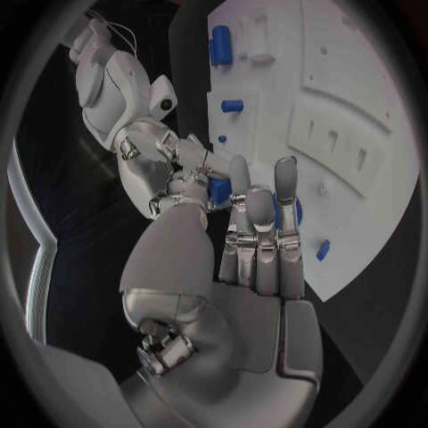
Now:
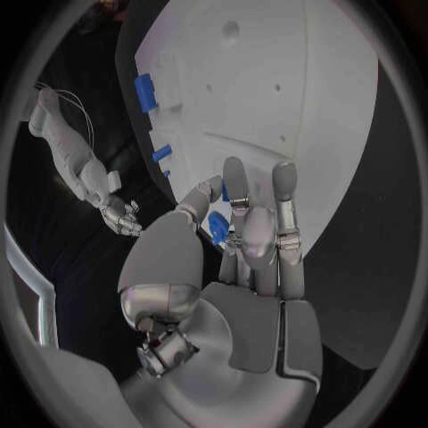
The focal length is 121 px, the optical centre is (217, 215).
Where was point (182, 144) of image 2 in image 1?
[261, 102]
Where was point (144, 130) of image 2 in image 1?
[193, 98]
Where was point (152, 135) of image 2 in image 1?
[213, 94]
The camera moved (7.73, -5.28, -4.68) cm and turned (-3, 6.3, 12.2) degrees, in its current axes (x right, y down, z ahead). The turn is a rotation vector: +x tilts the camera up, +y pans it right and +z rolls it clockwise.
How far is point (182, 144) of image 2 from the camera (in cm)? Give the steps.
In image 1: (261, 102)
Lens distortion: too large to triangulate
Estimated depth ~ 18.6 cm
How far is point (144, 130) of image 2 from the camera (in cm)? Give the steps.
In image 1: (193, 98)
Lens distortion: too large to triangulate
Estimated depth ~ 32.3 cm
